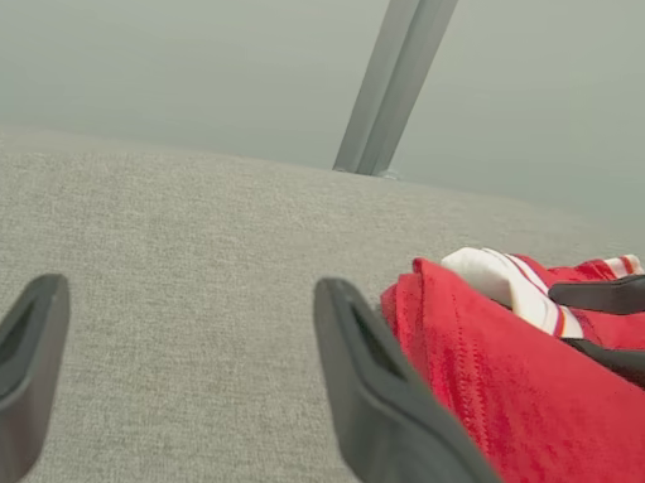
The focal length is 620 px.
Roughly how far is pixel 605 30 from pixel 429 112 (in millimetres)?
200

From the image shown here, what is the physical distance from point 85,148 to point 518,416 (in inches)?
11.52

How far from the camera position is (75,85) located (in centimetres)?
66.0

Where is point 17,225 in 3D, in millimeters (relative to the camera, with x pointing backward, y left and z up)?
(-278, 148, 9)

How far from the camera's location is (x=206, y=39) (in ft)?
2.199

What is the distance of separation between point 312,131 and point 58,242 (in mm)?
513

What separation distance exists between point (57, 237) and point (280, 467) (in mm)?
153

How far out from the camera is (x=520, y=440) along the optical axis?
21.8 cm

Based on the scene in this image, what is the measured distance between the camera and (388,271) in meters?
0.343

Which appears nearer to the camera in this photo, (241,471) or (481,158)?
(241,471)

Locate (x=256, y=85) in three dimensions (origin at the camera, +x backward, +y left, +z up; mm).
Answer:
(-711, 75, 179)

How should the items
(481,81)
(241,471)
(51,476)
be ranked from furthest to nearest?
1. (481,81)
2. (241,471)
3. (51,476)

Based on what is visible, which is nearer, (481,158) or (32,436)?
(32,436)

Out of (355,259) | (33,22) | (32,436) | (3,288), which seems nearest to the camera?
(32,436)

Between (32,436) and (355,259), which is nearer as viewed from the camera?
(32,436)

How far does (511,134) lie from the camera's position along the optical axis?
32.62 inches

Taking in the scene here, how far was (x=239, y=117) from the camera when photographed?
72.9cm

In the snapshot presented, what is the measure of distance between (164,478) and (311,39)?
23.15 inches

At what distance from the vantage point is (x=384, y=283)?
0.333m

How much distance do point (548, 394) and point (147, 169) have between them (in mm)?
252

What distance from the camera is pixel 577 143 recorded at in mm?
853

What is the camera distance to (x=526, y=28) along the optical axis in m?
0.756

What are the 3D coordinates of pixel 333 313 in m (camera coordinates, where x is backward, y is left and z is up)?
(-0.100, -0.002, -0.011)
